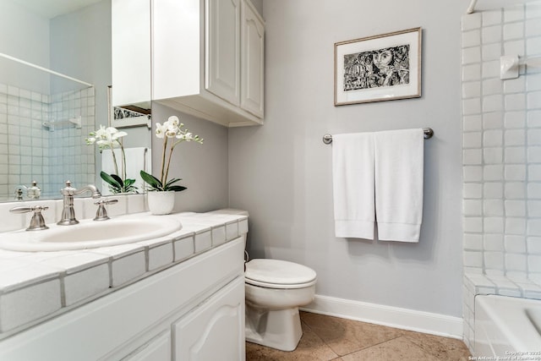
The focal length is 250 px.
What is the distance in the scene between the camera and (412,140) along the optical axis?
152 cm

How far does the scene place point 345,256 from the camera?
1.75 m

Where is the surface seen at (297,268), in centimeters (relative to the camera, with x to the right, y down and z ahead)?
(17, 54, 156)

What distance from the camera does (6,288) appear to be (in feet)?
1.22

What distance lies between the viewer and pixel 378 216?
5.24 ft

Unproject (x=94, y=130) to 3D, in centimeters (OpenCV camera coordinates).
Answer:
(-78, -22, 112)

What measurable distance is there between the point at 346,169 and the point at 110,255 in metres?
1.43

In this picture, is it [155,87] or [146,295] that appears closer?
[146,295]

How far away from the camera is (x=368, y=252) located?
66.9 inches

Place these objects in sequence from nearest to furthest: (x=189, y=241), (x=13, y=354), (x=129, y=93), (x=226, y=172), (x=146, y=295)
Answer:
(x=13, y=354) → (x=146, y=295) → (x=189, y=241) → (x=129, y=93) → (x=226, y=172)

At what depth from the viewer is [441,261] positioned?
1553 millimetres

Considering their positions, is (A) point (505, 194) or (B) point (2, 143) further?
(A) point (505, 194)

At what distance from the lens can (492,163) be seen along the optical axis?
4.73ft

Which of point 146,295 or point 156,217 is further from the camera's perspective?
point 156,217

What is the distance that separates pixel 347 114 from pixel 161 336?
1.60m

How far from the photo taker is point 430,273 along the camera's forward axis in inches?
62.0

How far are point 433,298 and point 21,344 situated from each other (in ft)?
6.20

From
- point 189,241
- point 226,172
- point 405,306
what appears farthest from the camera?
point 226,172

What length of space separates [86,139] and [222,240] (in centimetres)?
74

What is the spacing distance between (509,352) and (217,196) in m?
1.68

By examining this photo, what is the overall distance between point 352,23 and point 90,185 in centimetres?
182

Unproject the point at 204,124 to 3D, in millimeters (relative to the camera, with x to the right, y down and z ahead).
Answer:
(-459, -386, 1750)

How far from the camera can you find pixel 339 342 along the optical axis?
4.84ft
